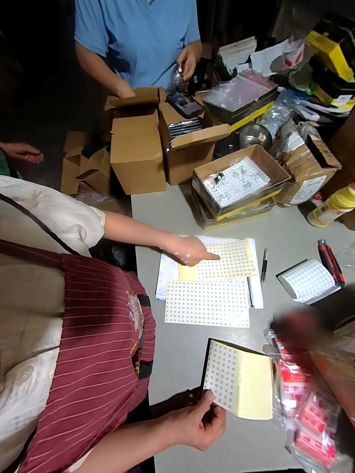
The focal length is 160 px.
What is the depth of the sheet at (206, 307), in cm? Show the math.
Edge pixels: (165, 302), (249, 306)
Actual span across the line of sight ≈ 25.8 cm
Span in the image = √((249 - 165)² + (306 - 302)²) = 84 px
Distance from the camera = focal length · actual span / span in the image = 160 · 25.8 / 84 = 49.1 cm
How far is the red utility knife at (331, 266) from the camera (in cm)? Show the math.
Edge pixels: (318, 240), (342, 287)
Actual span across the line of sight ≈ 17.0 cm
Span in the image = √((342 - 318)² + (287 - 240)²) = 53 px
Distance from the camera = focal length · actual span / span in the image = 160 · 17.0 / 53 = 51.3 cm
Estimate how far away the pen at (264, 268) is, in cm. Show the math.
Edge pixels: (266, 249), (261, 288)
Actual span across the line of sight ≈ 12.7 cm
Span in the image = √((266 - 261)² + (288 - 249)²) = 39 px
Distance from the camera = focal length · actual span / span in the image = 160 · 12.7 / 39 = 52.1 cm
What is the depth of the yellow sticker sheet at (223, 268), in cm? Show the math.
Edge pixels: (178, 265), (252, 257)
Actual span across the line of sight ≈ 24.8 cm
Span in the image = √((252 - 178)² + (265 - 257)²) = 74 px
Distance from the camera = focal length · actual span / span in the image = 160 · 24.8 / 74 = 53.6 cm
